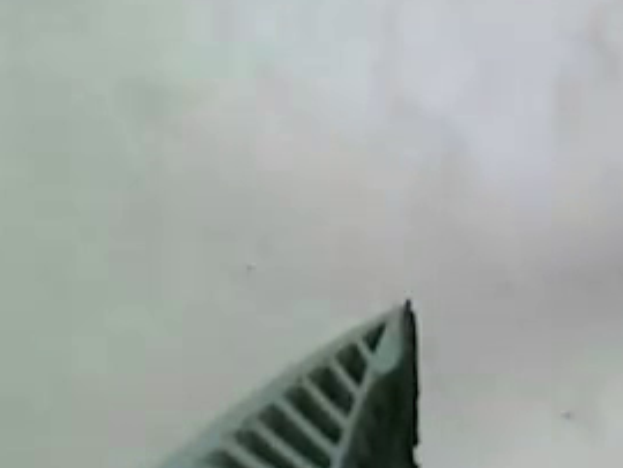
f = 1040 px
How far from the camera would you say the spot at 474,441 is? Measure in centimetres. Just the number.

16.5

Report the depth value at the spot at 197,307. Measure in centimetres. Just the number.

18.1

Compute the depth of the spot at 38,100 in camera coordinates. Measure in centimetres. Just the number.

19.5

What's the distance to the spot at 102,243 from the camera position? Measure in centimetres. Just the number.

18.8

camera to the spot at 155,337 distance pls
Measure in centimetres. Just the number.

18.3

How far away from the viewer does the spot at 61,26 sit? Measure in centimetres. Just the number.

19.5

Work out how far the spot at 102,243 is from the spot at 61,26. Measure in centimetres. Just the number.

4.1

